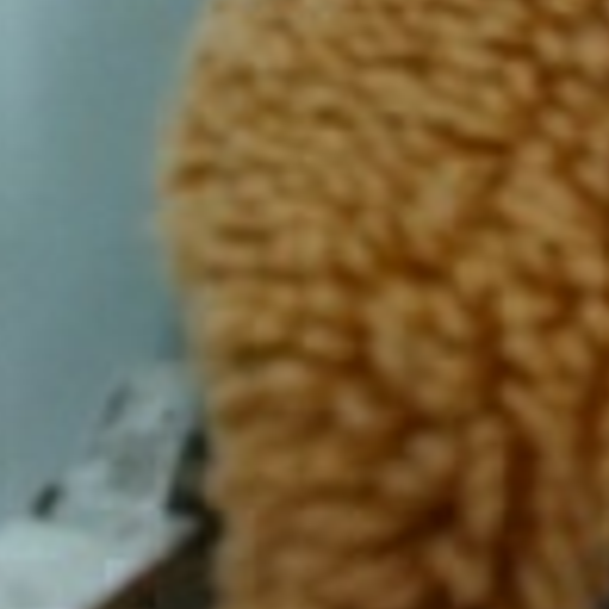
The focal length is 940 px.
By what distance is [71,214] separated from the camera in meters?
0.13

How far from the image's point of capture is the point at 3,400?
5.49 inches

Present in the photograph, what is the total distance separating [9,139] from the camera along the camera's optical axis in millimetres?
128

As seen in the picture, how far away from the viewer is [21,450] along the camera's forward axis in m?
0.14

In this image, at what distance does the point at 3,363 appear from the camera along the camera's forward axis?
13.8cm

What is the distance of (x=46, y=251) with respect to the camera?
5.22 inches

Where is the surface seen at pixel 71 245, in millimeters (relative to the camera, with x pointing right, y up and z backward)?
(-32, 8, -133)

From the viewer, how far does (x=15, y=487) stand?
0.14 m

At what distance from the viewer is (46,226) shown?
132 mm

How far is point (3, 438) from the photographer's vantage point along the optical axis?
0.14 meters
